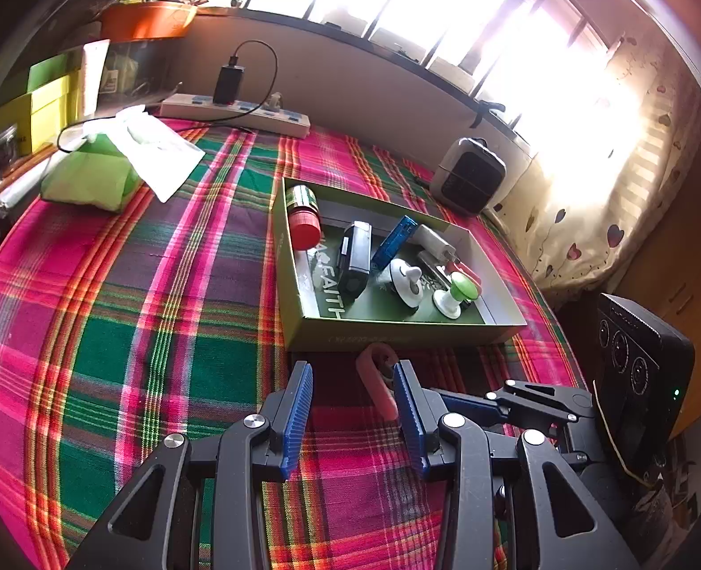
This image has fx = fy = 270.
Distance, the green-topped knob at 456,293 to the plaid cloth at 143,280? Around 24.8 cm.
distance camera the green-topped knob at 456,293 I'd estimate 23.4 cm.
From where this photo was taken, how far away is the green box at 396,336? Somewhere near 17.0 cm.
